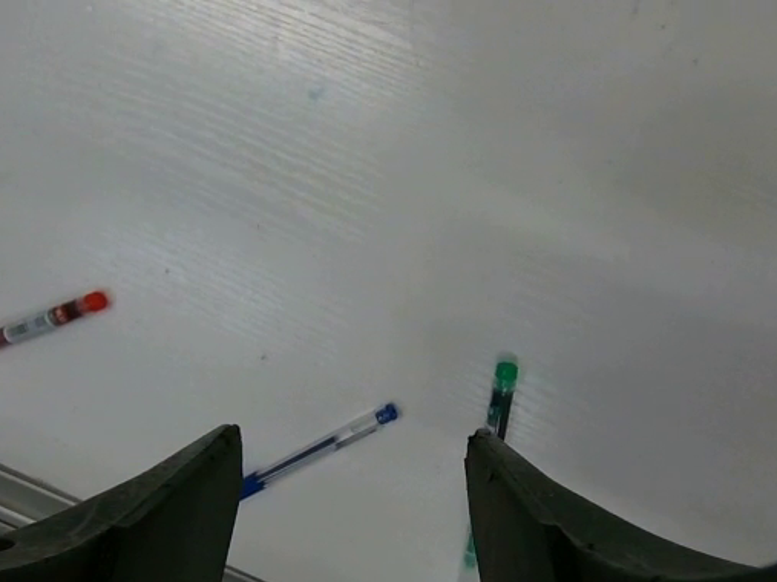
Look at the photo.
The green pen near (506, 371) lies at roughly 10.6 inches from the camera.
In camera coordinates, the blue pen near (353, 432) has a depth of 11.7 inches.
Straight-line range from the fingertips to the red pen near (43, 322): 8.7 inches.
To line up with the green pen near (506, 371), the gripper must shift right.
